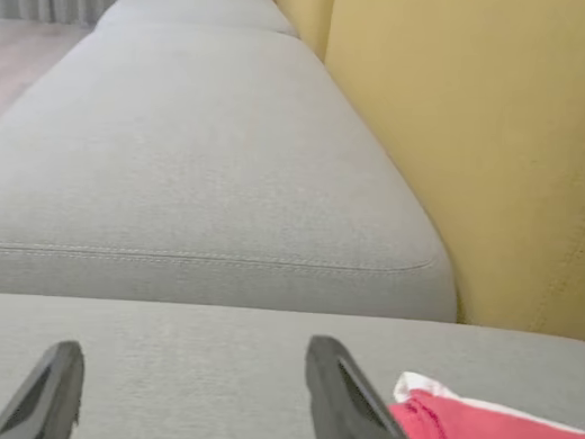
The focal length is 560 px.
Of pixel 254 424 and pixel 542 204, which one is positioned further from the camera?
pixel 542 204

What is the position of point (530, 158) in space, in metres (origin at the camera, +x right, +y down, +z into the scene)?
(0.198, -0.049, 0.527)

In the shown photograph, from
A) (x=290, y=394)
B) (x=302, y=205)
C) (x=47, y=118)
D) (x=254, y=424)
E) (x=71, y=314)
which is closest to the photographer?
(x=254, y=424)

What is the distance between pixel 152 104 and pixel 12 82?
1697mm

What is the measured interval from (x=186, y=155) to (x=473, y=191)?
0.30m

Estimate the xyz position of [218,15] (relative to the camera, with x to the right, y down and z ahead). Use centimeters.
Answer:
(-20.6, -54.8, 159.2)

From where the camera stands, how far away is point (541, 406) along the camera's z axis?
332 millimetres

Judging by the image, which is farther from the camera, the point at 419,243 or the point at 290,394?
the point at 419,243

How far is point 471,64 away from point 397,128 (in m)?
0.20

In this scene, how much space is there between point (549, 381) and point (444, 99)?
416 millimetres

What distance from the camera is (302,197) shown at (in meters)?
0.57

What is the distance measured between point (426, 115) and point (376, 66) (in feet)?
0.94

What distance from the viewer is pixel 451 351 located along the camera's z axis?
14.77 inches

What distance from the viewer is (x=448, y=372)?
0.35m

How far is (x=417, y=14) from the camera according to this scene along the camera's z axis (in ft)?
2.80

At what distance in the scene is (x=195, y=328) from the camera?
1.118 ft

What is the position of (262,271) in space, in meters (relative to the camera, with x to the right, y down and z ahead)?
(-0.027, 0.047, 0.501)

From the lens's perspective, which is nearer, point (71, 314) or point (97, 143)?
point (71, 314)

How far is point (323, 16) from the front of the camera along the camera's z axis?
152.2cm

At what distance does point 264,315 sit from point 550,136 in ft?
0.94

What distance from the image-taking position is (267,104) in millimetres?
821

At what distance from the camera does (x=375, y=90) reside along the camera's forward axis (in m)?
1.00

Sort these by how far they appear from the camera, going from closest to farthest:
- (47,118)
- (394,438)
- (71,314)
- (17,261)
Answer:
(394,438), (71,314), (17,261), (47,118)
